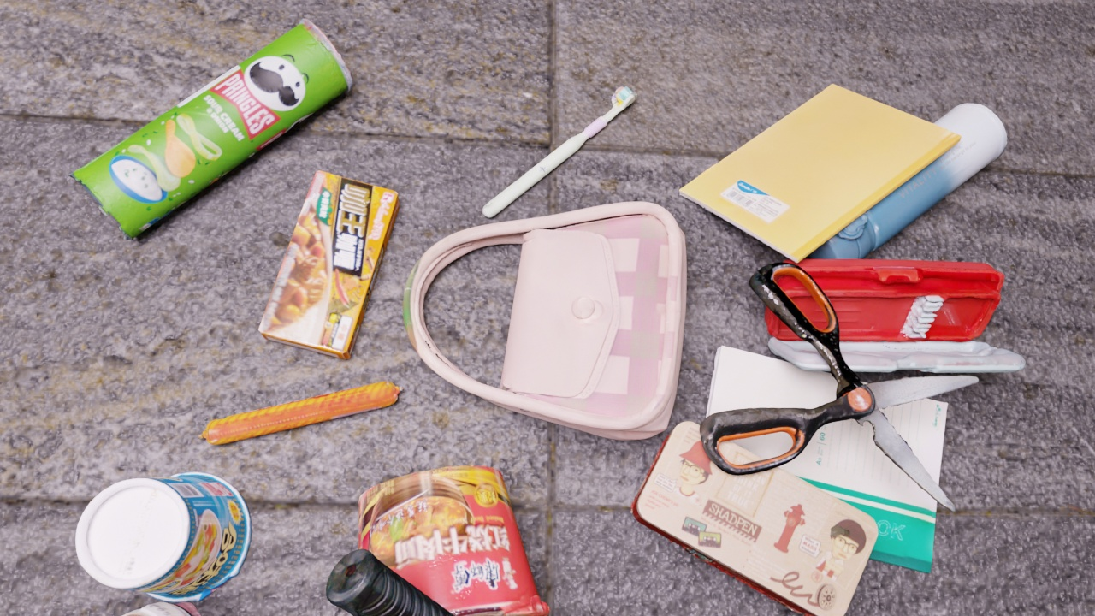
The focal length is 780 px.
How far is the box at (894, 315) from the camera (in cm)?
66.5
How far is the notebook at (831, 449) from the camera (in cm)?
67.4
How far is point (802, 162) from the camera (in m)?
0.711
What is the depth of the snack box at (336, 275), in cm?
67.4
